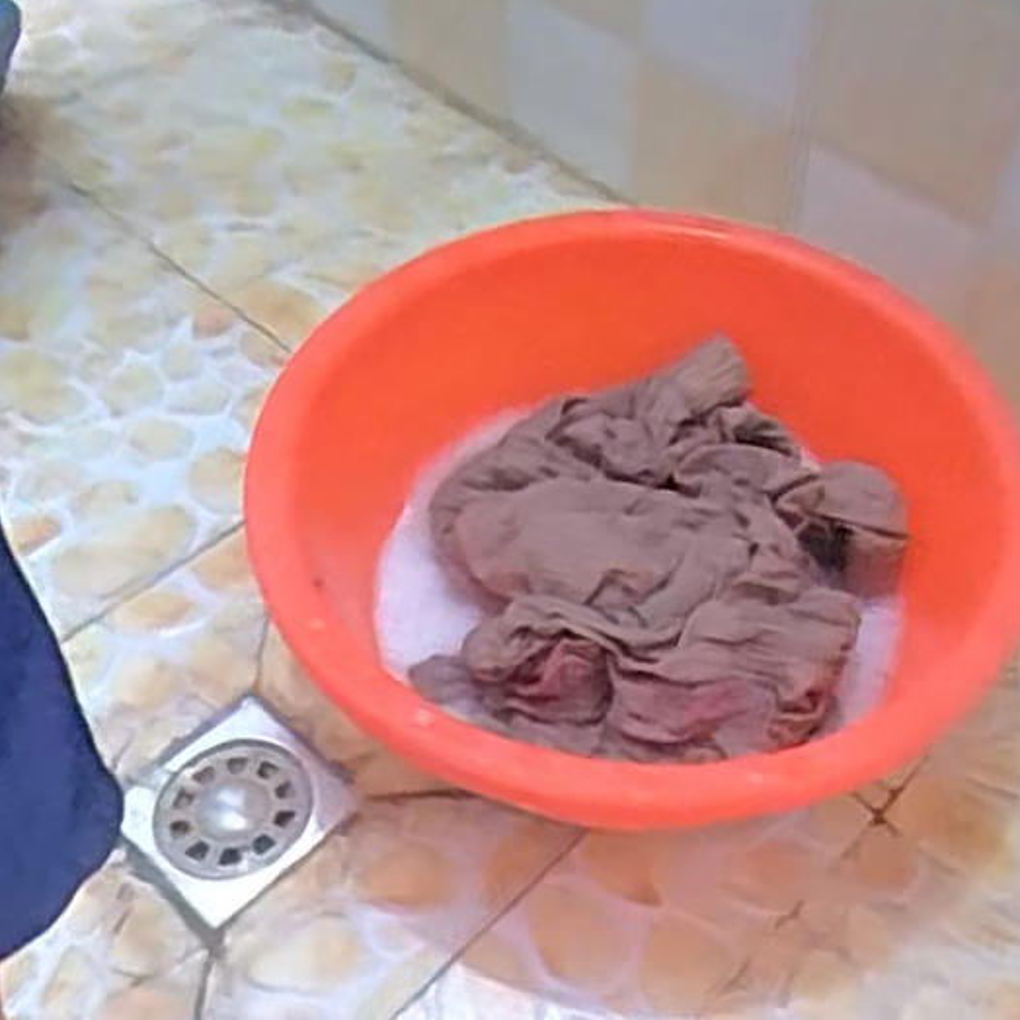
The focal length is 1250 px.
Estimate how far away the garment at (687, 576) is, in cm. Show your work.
Edge pixels: (430, 536), (904, 536)
Real span: about 28.1 cm
Span in pixels = 904 - 430 = 474 px
Depth = focal length * real span / span in pixels = 1250 * 28.1 / 474 = 74.1 cm
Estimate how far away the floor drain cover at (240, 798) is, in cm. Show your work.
Edge pixels: (163, 887), (318, 754)
Real span: about 10.9 cm
Span in pixels = sqrt((318 - 163)^2 + (887 - 754)^2) = 204 px
Depth = focal length * real span / span in pixels = 1250 * 10.9 / 204 = 66.8 cm
